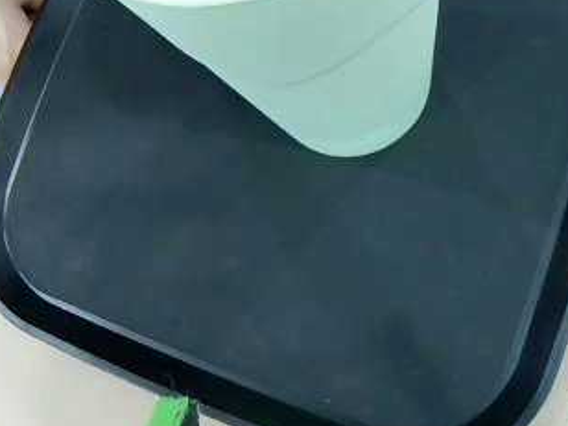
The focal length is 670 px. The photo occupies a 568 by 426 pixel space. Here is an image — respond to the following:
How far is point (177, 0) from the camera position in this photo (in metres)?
0.110

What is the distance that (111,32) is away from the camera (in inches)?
11.78

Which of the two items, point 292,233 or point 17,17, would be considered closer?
point 292,233

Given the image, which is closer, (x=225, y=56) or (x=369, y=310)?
(x=225, y=56)

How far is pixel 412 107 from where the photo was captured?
233 mm

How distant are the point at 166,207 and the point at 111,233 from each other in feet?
0.092

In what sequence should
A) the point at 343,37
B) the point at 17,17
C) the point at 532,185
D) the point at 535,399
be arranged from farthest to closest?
the point at 17,17 → the point at 532,185 → the point at 535,399 → the point at 343,37

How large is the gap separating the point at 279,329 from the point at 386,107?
10.0cm

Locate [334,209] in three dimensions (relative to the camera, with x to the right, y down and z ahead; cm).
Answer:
(2.0, -0.1, 26.0)

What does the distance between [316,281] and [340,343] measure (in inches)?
1.02

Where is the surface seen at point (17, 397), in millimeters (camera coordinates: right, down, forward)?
(-126, 84, 288)

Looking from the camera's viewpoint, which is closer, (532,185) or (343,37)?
(343,37)

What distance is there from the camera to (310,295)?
25.7 centimetres

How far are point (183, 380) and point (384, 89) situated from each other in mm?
144

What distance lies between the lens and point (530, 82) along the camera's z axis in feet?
0.816

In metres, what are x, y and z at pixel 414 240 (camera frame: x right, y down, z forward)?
(0.049, 0.011, 0.251)

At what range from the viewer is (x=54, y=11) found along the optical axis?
0.304m

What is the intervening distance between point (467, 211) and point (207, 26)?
157 mm

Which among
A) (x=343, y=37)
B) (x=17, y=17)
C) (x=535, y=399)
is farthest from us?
(x=17, y=17)

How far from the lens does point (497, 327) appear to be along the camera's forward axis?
0.238 metres

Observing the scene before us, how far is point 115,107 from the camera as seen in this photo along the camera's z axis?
292 millimetres

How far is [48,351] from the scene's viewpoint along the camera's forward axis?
0.287m

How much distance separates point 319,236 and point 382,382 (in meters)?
0.061
